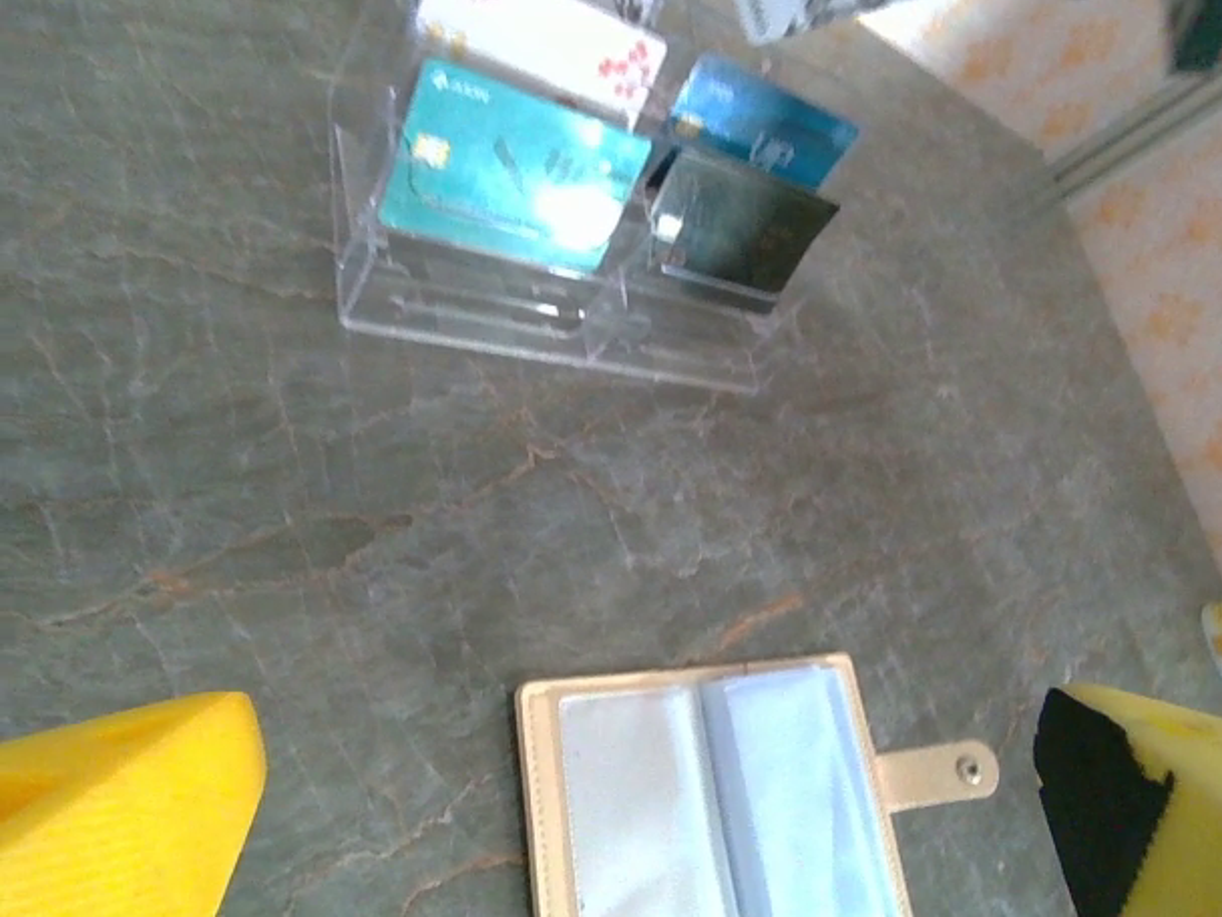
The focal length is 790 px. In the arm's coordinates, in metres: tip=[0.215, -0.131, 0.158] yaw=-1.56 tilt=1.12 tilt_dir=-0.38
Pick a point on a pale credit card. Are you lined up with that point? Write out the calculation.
Pale credit card: pixel (479, 7)
Spot straight below the gripper: (284, 816)
Gap right in the picture ~ -0.014 m (measured parallel to the ground, though from here the point appears right of the landing spot)
Gap up in the picture ~ 0.218 m
Picture right, in the arm's axes = (cos(yaw), sin(yaw)) = (cos(-1.56), sin(-1.56)) = (0.011, -1.000)
Picture up, in the arm's axes = (-sin(yaw), cos(yaw)) = (1.000, 0.011)
Move = gap right * picture right + gap up * picture up = -0.014 * (0.011, -1.000) + 0.218 * (1.000, 0.011) = (0.218, 0.016) m
Target = tip + move = (0.215, -0.131) + (0.218, 0.016) = (0.433, -0.115) m
Distance to move = sqrt(0.218**2 + 0.016**2) = 0.219 m
Lined up (within 0.02 m)? 0.219 >= 0.02, so no
